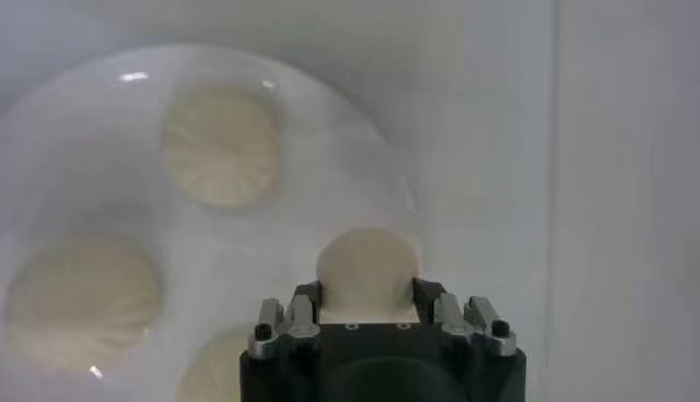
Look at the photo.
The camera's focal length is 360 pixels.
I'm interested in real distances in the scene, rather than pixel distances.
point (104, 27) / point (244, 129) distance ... 11 cm.
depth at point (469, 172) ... 34 cm.
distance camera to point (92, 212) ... 24 cm.
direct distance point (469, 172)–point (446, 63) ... 10 cm.
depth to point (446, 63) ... 33 cm.
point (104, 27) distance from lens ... 24 cm.
